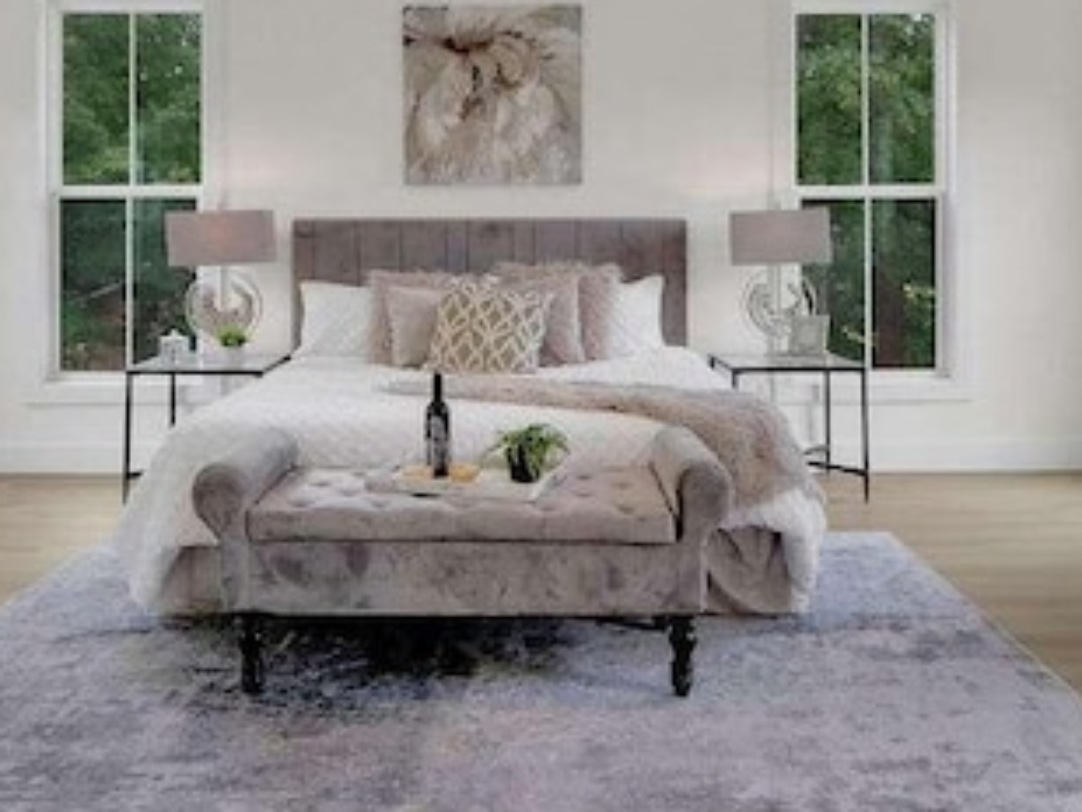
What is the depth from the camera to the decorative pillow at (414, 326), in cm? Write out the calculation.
Edges: (414, 286), (414, 368)
Actual size across the view ≈ 34.5 cm
Size in the image = 368 - 286 = 82 px
Focal length ≈ 1260 px
Distance = focal length · actual size / size in the image = 1260 · 34.5 / 82 = 530.1 cm
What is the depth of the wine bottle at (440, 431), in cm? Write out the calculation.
Edges: (435, 370), (438, 480)
Actual size across the view ≈ 30.1 cm
Size in the image = √((438 - 435)² + (480 - 370)²) = 110 px
Distance = focal length · actual size / size in the image = 1260 · 30.1 / 110 = 344.8 cm
